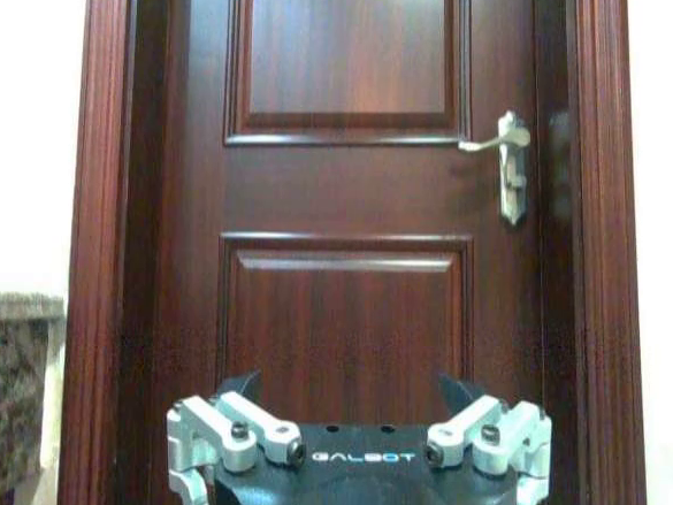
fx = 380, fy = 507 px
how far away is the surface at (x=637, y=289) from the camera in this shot 0.526 m from the camera.
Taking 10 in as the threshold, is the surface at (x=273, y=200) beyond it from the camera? Yes
